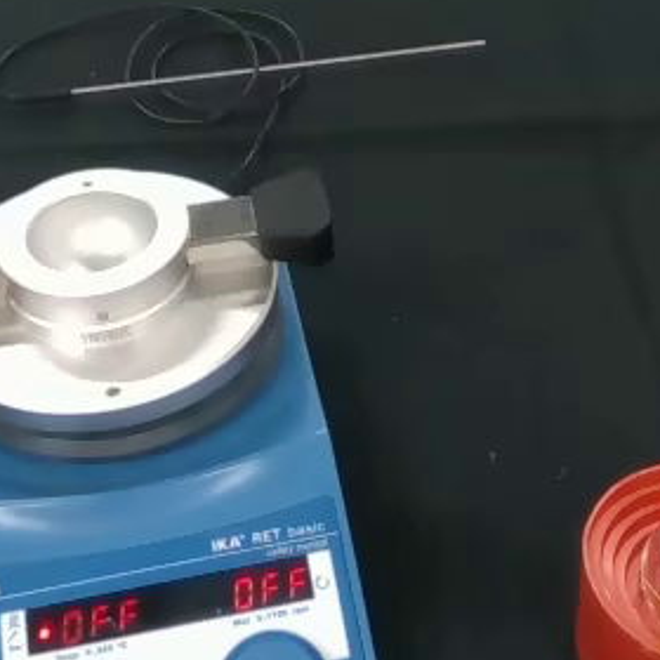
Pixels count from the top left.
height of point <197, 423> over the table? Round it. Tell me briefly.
Its height is 3 inches.
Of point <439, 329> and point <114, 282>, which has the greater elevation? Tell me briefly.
Point <114, 282> is higher.
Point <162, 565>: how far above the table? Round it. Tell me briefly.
It's 2 inches up.
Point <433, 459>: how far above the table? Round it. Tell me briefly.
It's 0 inches up.
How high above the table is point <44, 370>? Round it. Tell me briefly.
It's 4 inches up.
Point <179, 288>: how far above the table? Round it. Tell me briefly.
It's 4 inches up.
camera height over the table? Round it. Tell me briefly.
It's 20 inches up.
